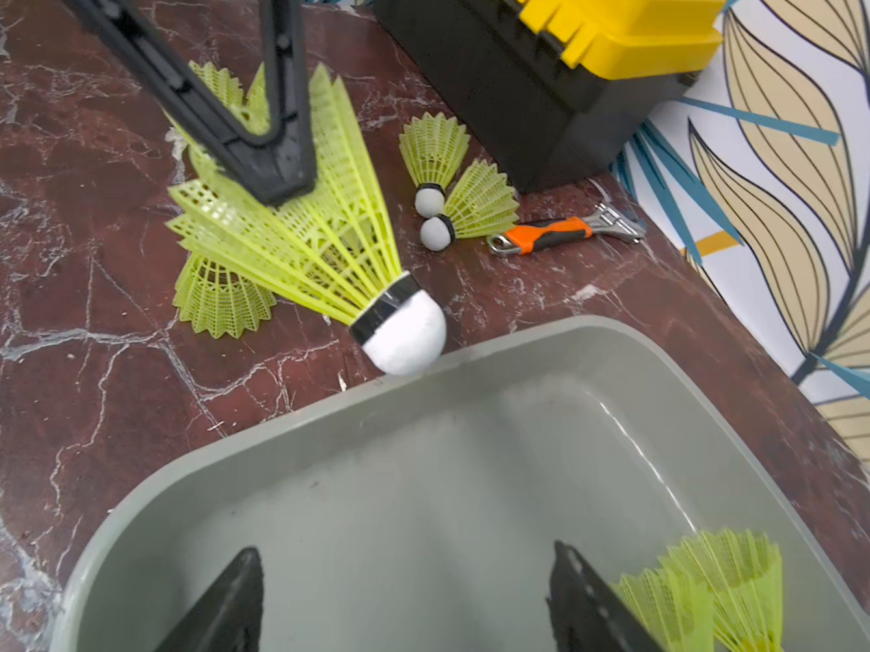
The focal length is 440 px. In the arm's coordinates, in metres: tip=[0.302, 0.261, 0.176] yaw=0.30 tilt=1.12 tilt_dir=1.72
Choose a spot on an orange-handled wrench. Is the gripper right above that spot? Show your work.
Orange-handled wrench: at (554, 235)
Spot straight below the gripper: (308, 623)
Gap right in the image ≈ 0.186 m
Gap up in the image ≈ 0.292 m
Image right, in the arm's axes = (cos(yaw), sin(yaw)) = (cos(0.30), sin(0.30)) = (0.955, 0.296)
Image up, in the arm's axes = (-sin(yaw), cos(yaw)) = (-0.296, 0.955)
Move = gap right · image right + gap up · image up = 0.186 · (0.955, 0.296) + 0.292 · (-0.296, 0.955) = (0.091, 0.334) m
Goal = tip + move = (0.302, 0.261) + (0.091, 0.334) = (0.393, 0.595) m
Length of the move = √(0.091² + 0.334²) = 0.346 m
Lined up (within 0.02 m)? 0.346 ≥ 0.02, so no
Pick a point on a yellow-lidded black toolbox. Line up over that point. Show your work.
Yellow-lidded black toolbox: at (548, 23)
Spot straight below the gripper: (308, 623)
Gap right in the image ≈ 0.116 m
Gap up in the image ≈ 0.371 m
Image right, in the arm's axes = (cos(yaw), sin(yaw)) = (cos(0.30), sin(0.30)) = (0.955, 0.296)
Image up, in the arm's axes = (-sin(yaw), cos(yaw)) = (-0.296, 0.955)
Move = gap right · image right + gap up · image up = 0.116 · (0.955, 0.296) + 0.371 · (-0.296, 0.955) = (0.001, 0.389) m
Goal = tip + move = (0.302, 0.261) + (0.001, 0.389) = (0.303, 0.650) m
Length of the move = √(0.001² + 0.389²) = 0.389 m
Already lined up (within 0.02 m)? 0.389 ≥ 0.02, so no
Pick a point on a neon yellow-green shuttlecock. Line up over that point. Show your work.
Neon yellow-green shuttlecock: at (332, 238)
Spot straight below the gripper: (308, 623)
Gap right in the image ≈ -0.028 m (measured in the arm's xy plane; from this camera angle, the point appears right of the landing spot)
Gap up in the image ≈ 0.073 m
Image right, in the arm's axes = (cos(yaw), sin(yaw)) = (cos(0.30), sin(0.30)) = (0.955, 0.296)
Image up, in the arm's axes = (-sin(yaw), cos(yaw)) = (-0.296, 0.955)
Move = gap right · image right + gap up · image up = -0.028 · (0.955, 0.296) + 0.073 · (-0.296, 0.955) = (-0.048, 0.061) m
Goal = tip + move = (0.302, 0.261) + (-0.048, 0.061) = (0.254, 0.322) m
Length of the move = √((-0.048)² + 0.061²) = 0.078 m
Already lined up (within 0.02 m)? 0.078 ≥ 0.02, so no
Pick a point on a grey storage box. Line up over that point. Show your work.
Grey storage box: at (115, 521)
Spot straight below the gripper: (308, 623)
Gap right in the image ≈ -0.084 m
Gap up in the image ≈ 0.025 m
Image right, in the arm's axes = (cos(yaw), sin(yaw)) = (cos(0.30), sin(0.30)) = (0.955, 0.296)
Image up, in the arm's axes = (-sin(yaw), cos(yaw)) = (-0.296, 0.955)
Move = gap right · image right + gap up · image up = -0.084 · (0.955, 0.296) + 0.025 · (-0.296, 0.955) = (-0.088, -0.001) m
Goal = tip + move = (0.302, 0.261) + (-0.088, -0.001) = (0.214, 0.260) m
Length of the move = √((-0.088)² + (-0.001)²) = 0.088 m
Already lined up (within 0.02 m)? 0.088 ≥ 0.02, so no
